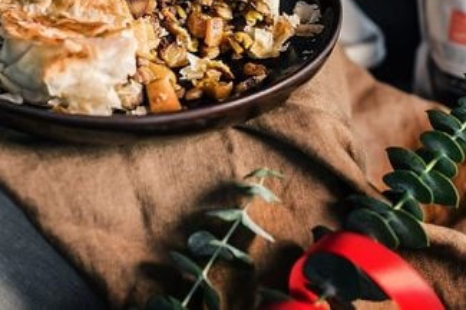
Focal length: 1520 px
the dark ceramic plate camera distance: 86.1 centimetres
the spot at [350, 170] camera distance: 89.5 centimetres
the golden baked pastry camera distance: 92.6 centimetres
